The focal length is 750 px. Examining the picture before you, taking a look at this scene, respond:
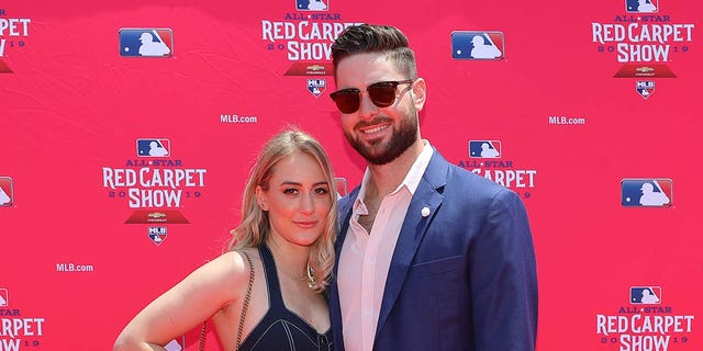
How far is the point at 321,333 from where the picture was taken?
8.11ft

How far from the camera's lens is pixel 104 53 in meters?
3.37

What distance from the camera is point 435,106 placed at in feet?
11.6

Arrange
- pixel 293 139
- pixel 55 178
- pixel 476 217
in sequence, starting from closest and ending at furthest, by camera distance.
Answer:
pixel 476 217
pixel 293 139
pixel 55 178

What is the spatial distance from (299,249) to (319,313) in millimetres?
251

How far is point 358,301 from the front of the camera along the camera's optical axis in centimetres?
230

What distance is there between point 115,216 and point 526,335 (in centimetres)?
203

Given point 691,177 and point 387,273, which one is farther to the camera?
point 691,177

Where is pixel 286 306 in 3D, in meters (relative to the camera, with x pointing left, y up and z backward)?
(0.21, -0.43, -2.47)

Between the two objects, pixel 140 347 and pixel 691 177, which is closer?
pixel 140 347

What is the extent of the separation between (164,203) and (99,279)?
1.44 ft

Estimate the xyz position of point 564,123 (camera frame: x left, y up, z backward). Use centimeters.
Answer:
(-100, 24, -353)

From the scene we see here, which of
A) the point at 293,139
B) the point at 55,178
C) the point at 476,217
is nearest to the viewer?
the point at 476,217

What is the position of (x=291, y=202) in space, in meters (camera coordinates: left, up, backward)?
(0.21, -0.09, -2.61)

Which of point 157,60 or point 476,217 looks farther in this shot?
point 157,60

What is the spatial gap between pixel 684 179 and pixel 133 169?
2.56m

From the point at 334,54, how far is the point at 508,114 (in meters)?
1.29

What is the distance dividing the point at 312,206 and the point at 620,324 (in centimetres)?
180

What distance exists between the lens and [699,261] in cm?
355

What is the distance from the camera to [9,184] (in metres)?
3.31

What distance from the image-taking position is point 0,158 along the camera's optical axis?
3312mm

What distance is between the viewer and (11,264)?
3322 millimetres

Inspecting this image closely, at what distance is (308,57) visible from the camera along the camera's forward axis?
3479 mm
